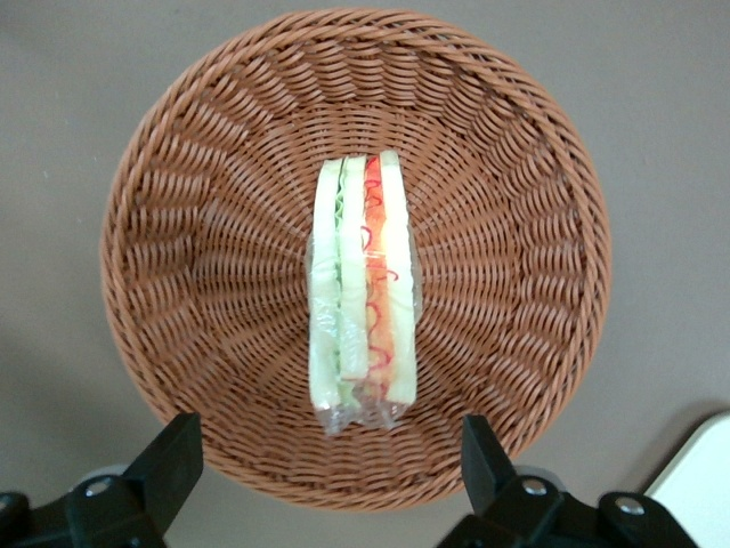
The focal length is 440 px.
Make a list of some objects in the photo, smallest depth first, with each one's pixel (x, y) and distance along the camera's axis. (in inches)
1. wrapped sandwich: [363, 281], 8.2 in
2. brown wicker basket: [205, 231], 11.4 in
3. white plastic object: [695, 485], 13.1 in

